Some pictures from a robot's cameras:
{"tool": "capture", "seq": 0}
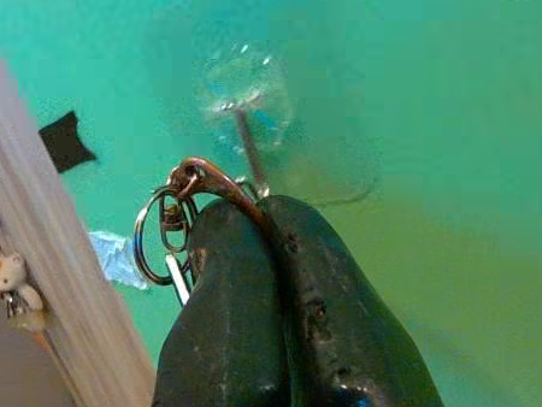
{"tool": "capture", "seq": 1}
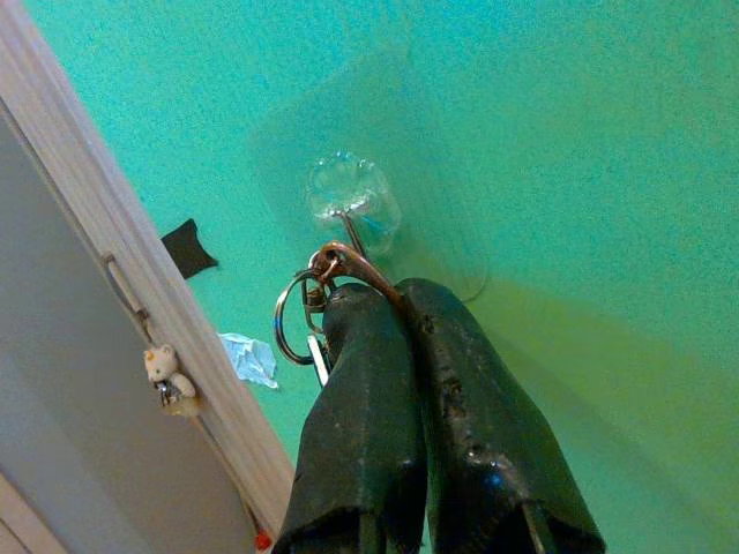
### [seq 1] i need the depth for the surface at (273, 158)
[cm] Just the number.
13.0

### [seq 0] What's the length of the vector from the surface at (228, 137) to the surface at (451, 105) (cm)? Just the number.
5.9

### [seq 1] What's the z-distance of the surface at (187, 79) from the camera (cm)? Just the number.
13.5

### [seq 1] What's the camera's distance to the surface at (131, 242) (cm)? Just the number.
46.7

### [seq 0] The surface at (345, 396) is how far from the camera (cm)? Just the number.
5.9

